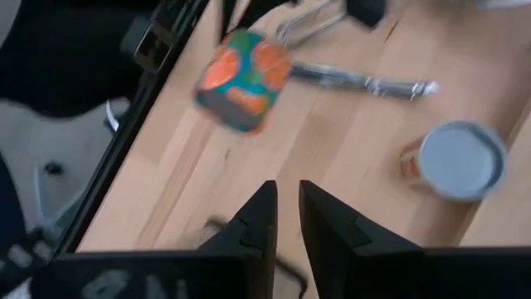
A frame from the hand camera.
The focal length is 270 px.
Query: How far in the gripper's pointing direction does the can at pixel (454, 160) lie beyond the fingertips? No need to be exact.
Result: around 113 millimeters
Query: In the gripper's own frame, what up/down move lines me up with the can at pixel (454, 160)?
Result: down by 32 millimeters
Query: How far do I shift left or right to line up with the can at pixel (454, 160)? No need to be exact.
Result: right by 150 millimeters
